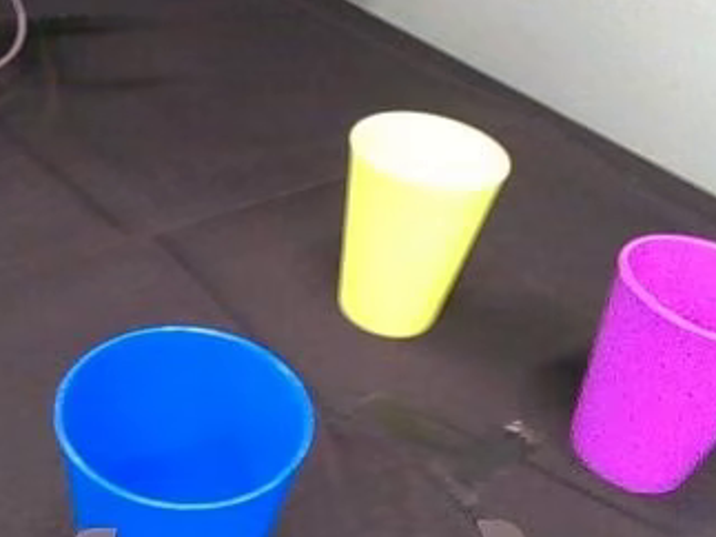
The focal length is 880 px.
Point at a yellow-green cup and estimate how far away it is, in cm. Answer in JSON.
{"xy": [415, 220], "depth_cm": 33.6}
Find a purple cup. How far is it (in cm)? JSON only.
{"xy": [686, 356], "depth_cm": 28.0}
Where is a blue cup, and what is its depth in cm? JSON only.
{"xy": [185, 482], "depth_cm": 27.3}
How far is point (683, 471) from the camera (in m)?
0.318
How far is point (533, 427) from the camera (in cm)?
34.7
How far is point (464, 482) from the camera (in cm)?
31.8
